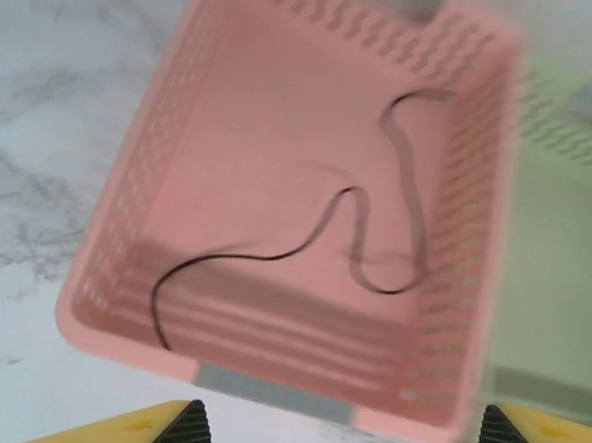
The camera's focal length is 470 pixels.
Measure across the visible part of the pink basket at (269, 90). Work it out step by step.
True span ~ 21.6 cm
Opposite edges: (126, 139), (502, 238)
Span in the image = sqrt((502 - 126)**2 + (238 - 139)**2) = 389 px
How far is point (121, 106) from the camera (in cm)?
30.8
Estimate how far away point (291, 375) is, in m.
0.31
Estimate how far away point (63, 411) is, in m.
0.26
